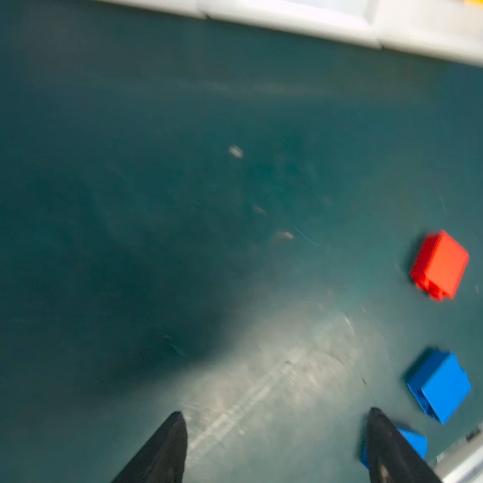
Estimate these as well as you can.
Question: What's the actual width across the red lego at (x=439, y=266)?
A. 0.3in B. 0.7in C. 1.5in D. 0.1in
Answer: C. 1.5in

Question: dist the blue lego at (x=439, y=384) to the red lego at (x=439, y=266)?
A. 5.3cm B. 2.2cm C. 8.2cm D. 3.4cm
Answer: C. 8.2cm

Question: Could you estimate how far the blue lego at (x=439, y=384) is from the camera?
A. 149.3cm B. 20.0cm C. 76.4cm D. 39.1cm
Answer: B. 20.0cm

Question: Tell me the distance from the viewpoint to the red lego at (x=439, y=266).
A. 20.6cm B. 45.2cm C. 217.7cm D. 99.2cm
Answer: A. 20.6cm

